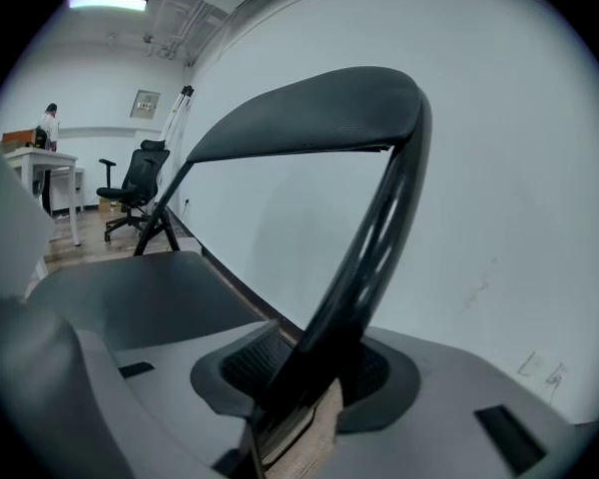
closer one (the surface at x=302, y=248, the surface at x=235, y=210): The surface at x=302, y=248
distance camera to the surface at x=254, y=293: 67 cm
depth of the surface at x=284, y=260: 54 cm
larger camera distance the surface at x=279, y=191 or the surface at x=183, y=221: The surface at x=183, y=221
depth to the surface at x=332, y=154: 41 cm
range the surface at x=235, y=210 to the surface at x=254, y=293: 41 cm
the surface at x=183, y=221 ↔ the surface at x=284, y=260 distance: 152 cm
